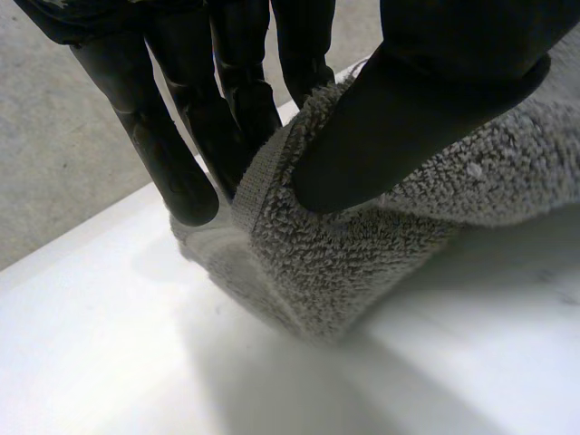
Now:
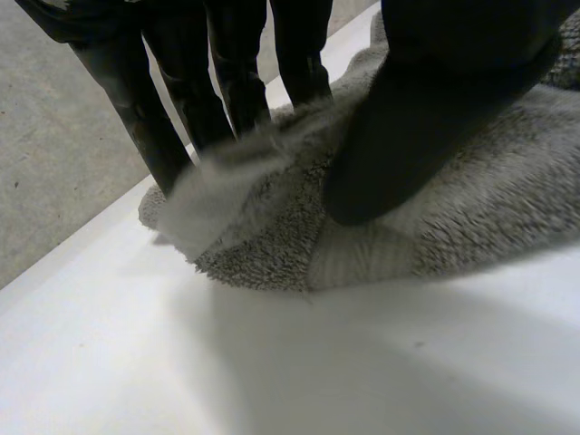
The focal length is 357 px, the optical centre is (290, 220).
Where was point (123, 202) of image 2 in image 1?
[148, 190]
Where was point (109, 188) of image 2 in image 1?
[136, 177]
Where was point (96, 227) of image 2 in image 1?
[120, 211]
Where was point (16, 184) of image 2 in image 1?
[65, 165]
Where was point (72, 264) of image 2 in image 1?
[96, 240]
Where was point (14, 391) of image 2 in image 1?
[44, 329]
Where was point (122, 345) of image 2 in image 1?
[114, 314]
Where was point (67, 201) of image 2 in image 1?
[102, 184]
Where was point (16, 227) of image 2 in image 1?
[60, 200]
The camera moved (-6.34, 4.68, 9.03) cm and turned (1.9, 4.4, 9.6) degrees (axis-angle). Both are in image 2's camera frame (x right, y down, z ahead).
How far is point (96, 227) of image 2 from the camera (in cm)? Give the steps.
Match in image 1: (120, 211)
Lens distortion: small
Corrected for the turn = (120, 211) rotated by (-1.9, -4.4, -9.6) degrees = (87, 255)
Shift in y = 255 - 227 = 28 px
Pixels from centre = 255 - 220 = 35 px
Depth = (focal length * move down - pixels from centre * move ahead) / shift = (357 * 4.68 - 35 * 9.03) / 28 = (1670.76 - 316.05) / 28 = 1354.71 / 28 = 48.4 cm
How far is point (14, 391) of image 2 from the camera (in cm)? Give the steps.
Match in image 1: (44, 329)
Lens distortion: small
Corrected for the turn = (44, 329) rotated by (-1.9, -4.4, -9.6) degrees = (23, 394)
Shift in x = 23 - 14 = 9 px, too small to triangulate
Depth: about 22.3 cm
